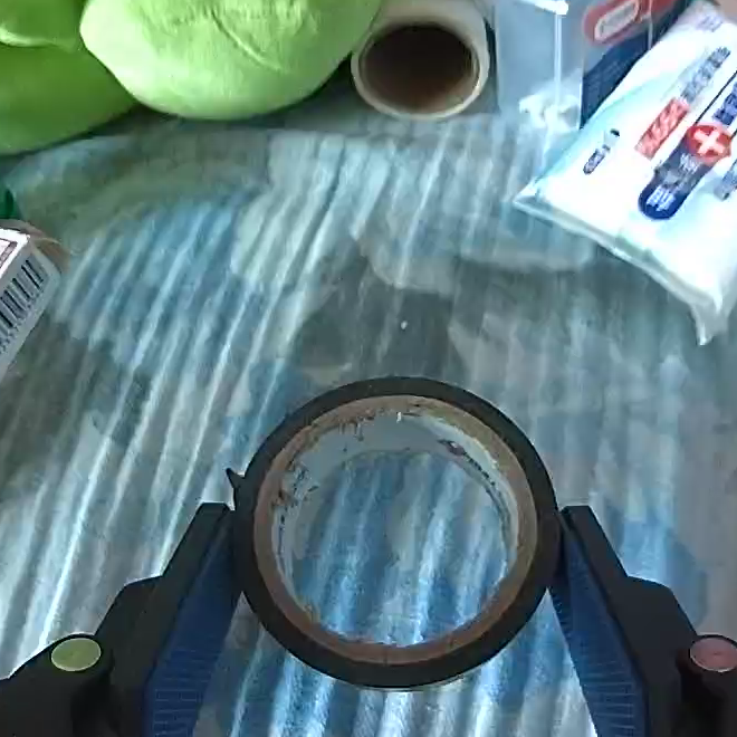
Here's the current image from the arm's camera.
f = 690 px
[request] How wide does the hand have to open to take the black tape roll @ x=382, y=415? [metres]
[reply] 0.053 metres
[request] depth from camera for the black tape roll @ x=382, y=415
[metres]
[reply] 0.123 metres
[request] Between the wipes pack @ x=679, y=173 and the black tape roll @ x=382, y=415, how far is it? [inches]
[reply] 4.5 inches
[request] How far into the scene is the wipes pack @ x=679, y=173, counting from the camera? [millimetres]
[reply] 177 millimetres
